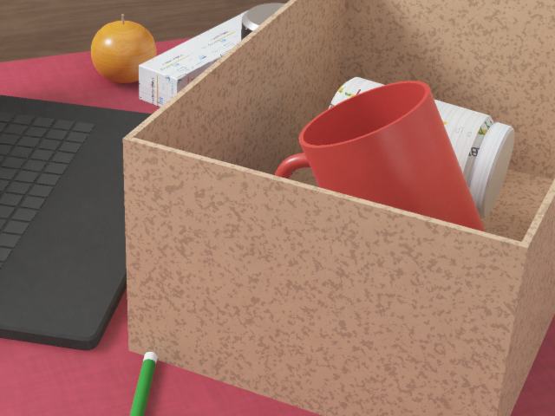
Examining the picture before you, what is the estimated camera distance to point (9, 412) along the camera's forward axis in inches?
31.12

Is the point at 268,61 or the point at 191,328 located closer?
the point at 191,328

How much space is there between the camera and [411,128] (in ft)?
2.483

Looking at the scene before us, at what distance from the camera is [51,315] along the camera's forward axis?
859 millimetres

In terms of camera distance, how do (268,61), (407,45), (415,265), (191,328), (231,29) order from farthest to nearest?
(231,29) > (407,45) > (268,61) > (191,328) > (415,265)

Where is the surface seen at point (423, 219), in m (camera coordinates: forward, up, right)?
(0.694, -0.007, 0.084)

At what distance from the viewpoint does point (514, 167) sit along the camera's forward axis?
3.547 ft

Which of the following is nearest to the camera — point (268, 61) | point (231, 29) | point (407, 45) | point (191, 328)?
point (191, 328)

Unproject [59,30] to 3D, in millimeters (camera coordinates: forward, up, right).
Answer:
(1426, 209, -257)

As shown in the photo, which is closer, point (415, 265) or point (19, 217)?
point (415, 265)

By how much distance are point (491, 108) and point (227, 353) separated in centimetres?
38.4

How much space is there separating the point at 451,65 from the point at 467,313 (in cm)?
39.7

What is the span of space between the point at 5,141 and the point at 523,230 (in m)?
0.455

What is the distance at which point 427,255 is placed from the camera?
2.310ft

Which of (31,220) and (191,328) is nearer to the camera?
(191,328)

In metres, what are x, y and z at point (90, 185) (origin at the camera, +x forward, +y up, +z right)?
(1.011, 0.019, -0.156)

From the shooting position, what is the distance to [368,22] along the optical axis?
42.25 inches

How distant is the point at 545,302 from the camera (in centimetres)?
82.8

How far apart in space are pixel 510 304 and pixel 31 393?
12.80 inches

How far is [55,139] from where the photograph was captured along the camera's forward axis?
42.31 inches

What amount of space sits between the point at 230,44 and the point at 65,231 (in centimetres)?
33.2

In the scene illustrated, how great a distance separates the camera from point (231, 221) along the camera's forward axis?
754 mm

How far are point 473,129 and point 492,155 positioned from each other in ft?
0.080
